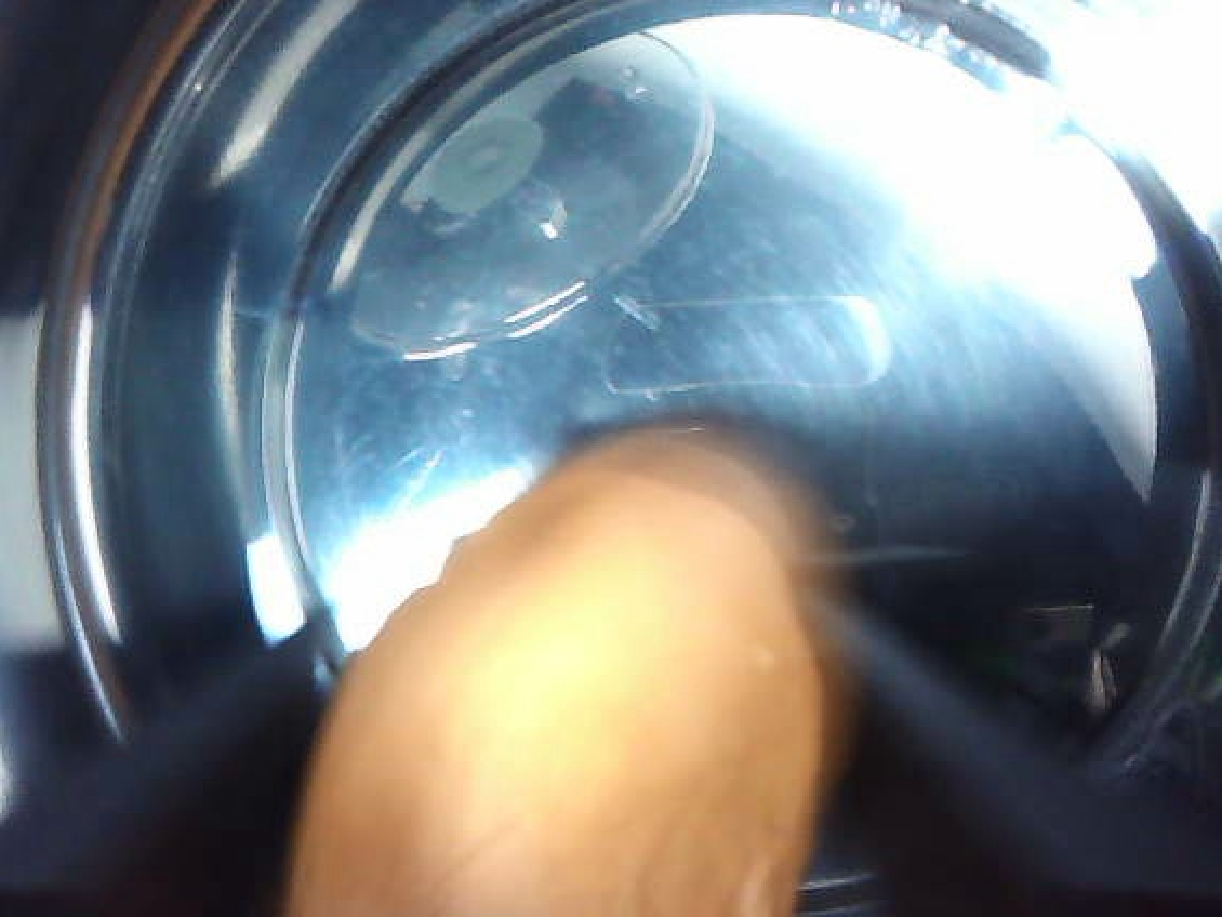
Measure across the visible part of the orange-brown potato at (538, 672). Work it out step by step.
Physical span ~ 4.8 cm
Opposite edges: (347, 672), (838, 672)
Span in the image = 838 - 347 = 491 px
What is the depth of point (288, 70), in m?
0.14
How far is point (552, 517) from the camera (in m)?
0.10
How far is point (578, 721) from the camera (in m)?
0.08
